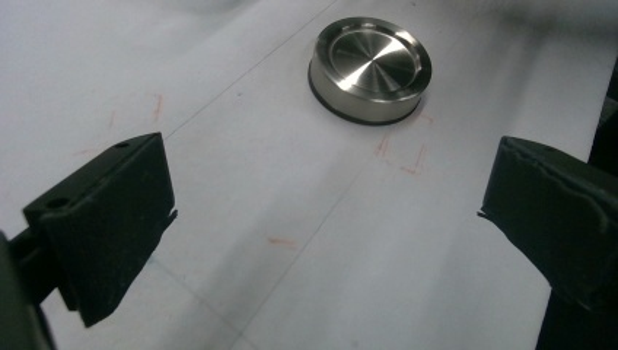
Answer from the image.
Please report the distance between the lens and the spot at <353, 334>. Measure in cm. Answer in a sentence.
The estimated depth of the spot at <353, 334> from the camera is 13.1 cm.
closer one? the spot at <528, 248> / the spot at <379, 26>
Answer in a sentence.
Of the spot at <379, 26> and the spot at <528, 248>, the one nearer the lens is the spot at <528, 248>.
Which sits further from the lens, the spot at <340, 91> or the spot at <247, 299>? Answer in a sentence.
Between the spot at <247, 299> and the spot at <340, 91>, the greater distance from the camera belongs to the spot at <340, 91>.
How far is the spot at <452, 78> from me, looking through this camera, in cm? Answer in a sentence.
The picture puts the spot at <452, 78> at a depth of 21.3 cm.
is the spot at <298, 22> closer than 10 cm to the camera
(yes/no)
No
